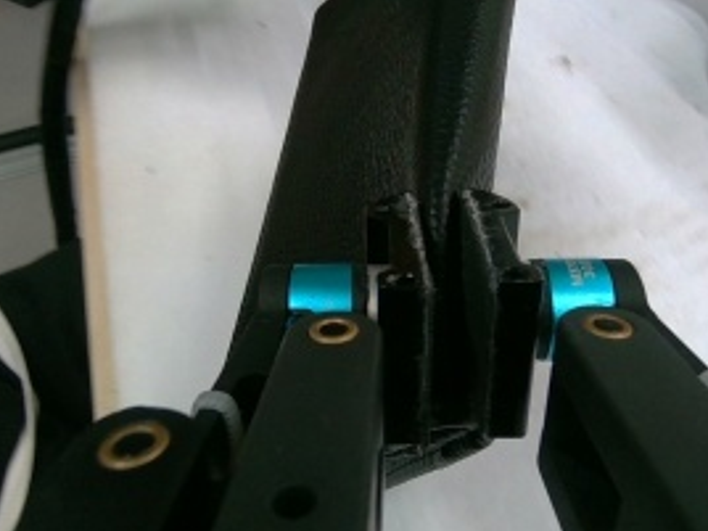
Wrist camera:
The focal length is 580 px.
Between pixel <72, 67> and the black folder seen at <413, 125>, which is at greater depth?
pixel <72, 67>
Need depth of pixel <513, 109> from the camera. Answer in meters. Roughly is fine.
approx. 0.29 m
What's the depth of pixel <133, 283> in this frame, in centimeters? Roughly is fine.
approx. 26 cm
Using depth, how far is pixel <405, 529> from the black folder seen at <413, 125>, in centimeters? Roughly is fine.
approx. 12 cm
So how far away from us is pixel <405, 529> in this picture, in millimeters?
approx. 175 mm
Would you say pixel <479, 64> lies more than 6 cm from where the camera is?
yes
